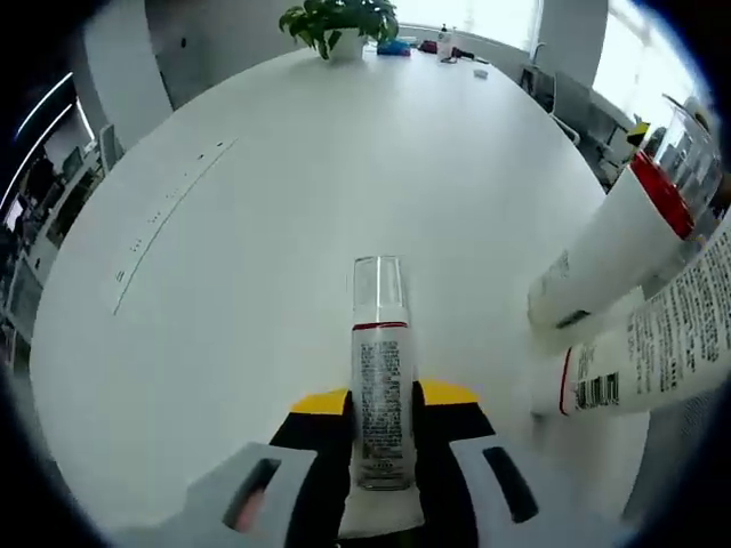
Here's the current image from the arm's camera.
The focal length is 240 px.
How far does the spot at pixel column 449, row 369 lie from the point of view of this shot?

~5.0 in

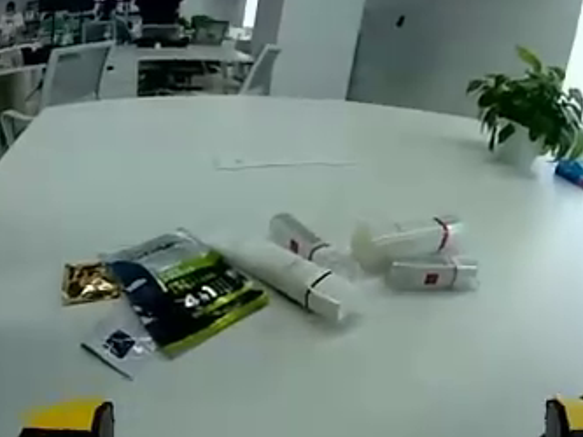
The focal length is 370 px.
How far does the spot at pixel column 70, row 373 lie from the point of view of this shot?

~9.6 in

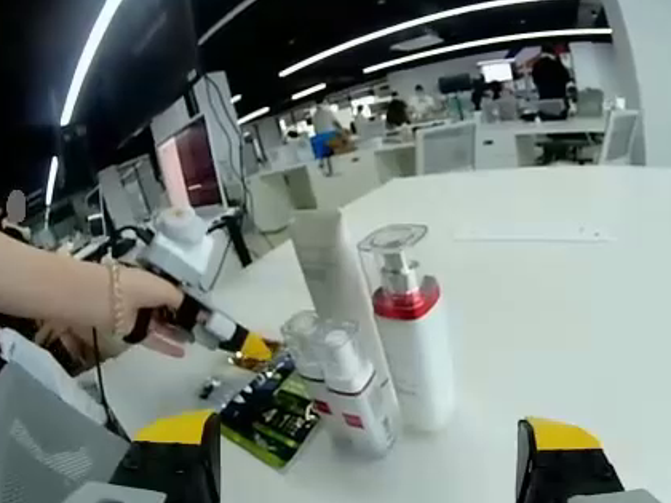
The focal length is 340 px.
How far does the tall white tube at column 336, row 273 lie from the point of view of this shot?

~8.9 in

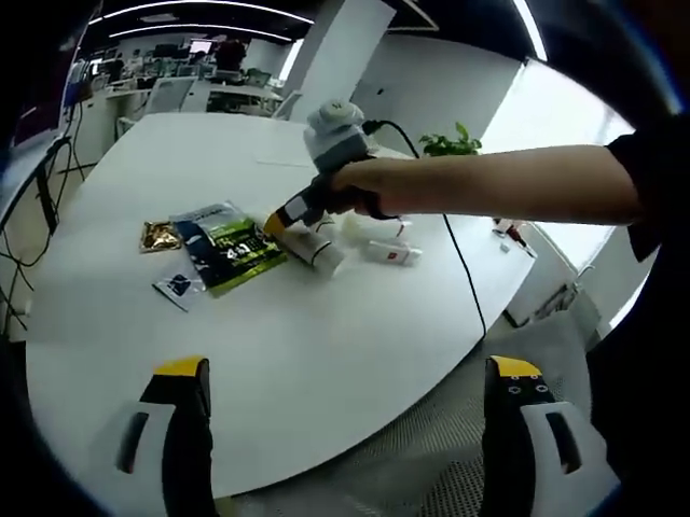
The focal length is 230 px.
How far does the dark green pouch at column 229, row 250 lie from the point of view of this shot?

~10.6 in

